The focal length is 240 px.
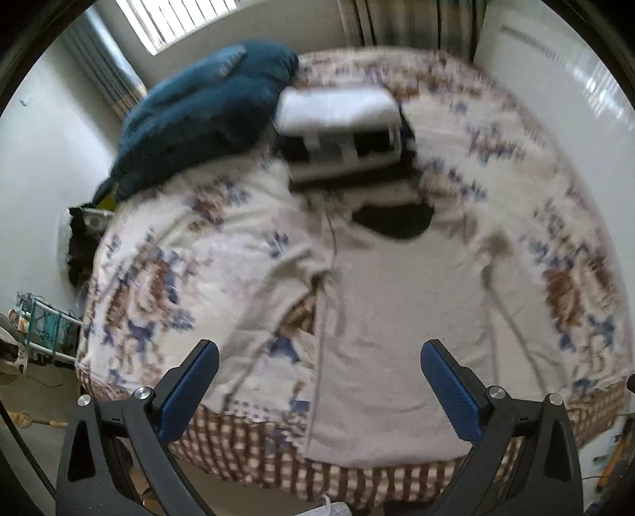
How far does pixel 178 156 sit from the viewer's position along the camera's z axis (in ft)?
2.188

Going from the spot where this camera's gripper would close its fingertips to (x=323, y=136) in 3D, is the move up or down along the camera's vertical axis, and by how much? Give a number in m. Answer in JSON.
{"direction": "up", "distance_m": 0.297}

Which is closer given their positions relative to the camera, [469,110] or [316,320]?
[316,320]

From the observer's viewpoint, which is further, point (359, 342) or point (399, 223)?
point (399, 223)

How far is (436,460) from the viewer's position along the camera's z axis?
30.1cm

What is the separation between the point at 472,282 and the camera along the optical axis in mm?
424

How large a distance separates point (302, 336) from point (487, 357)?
36.5 cm

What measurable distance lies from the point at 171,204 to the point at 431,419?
931 mm

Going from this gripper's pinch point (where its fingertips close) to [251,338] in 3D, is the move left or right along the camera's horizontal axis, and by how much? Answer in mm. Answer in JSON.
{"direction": "left", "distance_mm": 136}

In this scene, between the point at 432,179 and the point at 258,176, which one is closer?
the point at 432,179

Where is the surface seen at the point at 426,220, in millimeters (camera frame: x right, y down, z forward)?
(237, -109, 497)

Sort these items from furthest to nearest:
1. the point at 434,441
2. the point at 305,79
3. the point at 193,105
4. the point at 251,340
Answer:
1. the point at 305,79
2. the point at 193,105
3. the point at 251,340
4. the point at 434,441

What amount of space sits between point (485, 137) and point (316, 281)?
27.28 inches

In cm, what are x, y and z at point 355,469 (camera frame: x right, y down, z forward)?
(6.2, 35.5, 32.1)

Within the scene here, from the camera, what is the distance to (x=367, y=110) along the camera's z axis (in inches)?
15.70

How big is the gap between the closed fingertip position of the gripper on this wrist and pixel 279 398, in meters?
0.342

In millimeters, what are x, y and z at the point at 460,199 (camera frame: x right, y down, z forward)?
(337, -168, 496)

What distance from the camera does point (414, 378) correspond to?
1.230 feet

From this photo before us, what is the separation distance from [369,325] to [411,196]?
31.4cm

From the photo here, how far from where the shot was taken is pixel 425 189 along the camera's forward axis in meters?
0.526

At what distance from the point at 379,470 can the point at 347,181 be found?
60.5cm

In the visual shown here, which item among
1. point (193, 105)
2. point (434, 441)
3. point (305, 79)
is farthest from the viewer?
point (305, 79)

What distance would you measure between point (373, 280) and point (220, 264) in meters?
0.359

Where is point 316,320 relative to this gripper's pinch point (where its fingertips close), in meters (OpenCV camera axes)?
(-0.007, 0.063, 0.328)

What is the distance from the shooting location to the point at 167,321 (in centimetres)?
52.4

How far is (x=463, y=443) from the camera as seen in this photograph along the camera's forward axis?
11.82 inches

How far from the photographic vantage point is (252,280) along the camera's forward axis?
20.57 inches
